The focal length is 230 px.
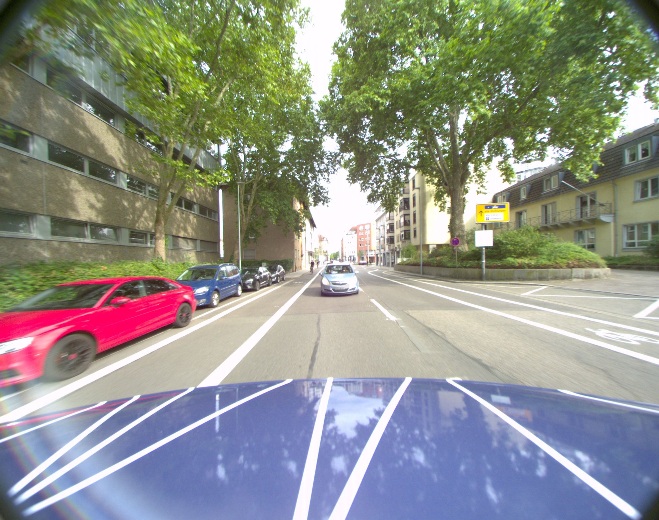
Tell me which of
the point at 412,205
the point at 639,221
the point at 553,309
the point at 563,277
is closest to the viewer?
the point at 553,309

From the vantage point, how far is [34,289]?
21.8 feet

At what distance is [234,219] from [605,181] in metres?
39.5

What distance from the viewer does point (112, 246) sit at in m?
14.5

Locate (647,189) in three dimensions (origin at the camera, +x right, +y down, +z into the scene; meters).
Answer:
(23.40, -5.38, 17.11)

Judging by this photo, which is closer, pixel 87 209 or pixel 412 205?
pixel 87 209

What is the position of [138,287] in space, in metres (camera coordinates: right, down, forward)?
(-4.19, 0.54, 5.03)

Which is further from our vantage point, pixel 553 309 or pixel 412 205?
pixel 412 205

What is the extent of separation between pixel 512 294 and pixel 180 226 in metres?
25.0

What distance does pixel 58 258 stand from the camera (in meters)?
11.6

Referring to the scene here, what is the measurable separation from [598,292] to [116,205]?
26.7 meters

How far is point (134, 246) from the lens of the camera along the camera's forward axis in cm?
1630

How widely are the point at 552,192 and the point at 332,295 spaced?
95.1ft

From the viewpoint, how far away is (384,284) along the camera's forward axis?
16082mm

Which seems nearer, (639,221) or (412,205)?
(639,221)

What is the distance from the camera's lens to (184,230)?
2173 centimetres

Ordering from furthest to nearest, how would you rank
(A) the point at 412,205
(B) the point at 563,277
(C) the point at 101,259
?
(A) the point at 412,205, (C) the point at 101,259, (B) the point at 563,277

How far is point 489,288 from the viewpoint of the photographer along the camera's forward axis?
13.4 m

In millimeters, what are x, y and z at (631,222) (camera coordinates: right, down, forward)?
(23440, -3137, 18035)

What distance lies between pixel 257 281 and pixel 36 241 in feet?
33.2

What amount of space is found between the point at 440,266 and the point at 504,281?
550 cm

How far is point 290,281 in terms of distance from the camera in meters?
20.9

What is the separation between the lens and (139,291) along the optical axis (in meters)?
4.97
